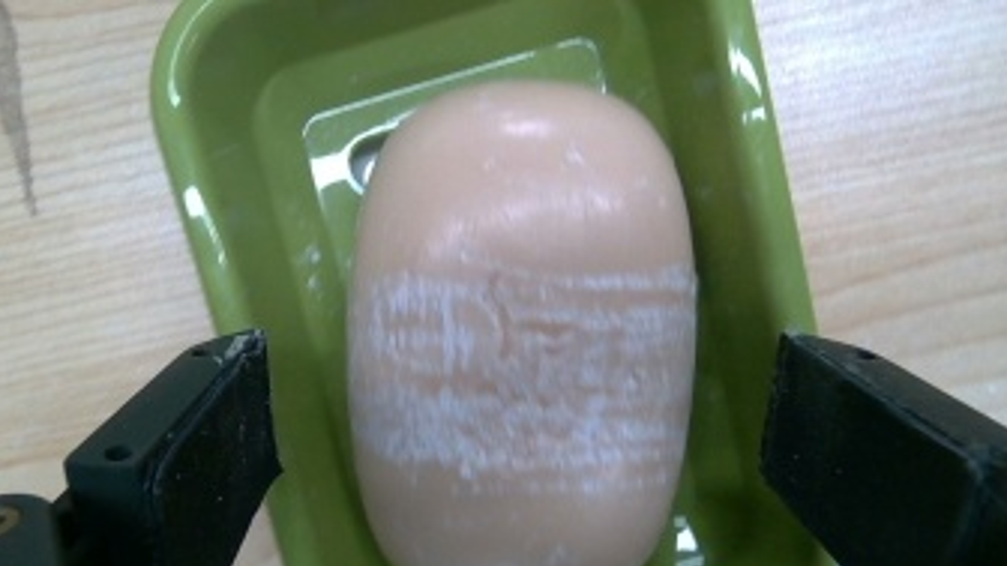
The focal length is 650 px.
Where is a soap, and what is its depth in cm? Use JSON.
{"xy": [522, 351], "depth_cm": 8.5}
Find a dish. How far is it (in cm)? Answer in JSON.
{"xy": [223, 226], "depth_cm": 11.1}
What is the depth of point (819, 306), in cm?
13.2
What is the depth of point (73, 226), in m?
0.14
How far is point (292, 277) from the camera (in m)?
0.13
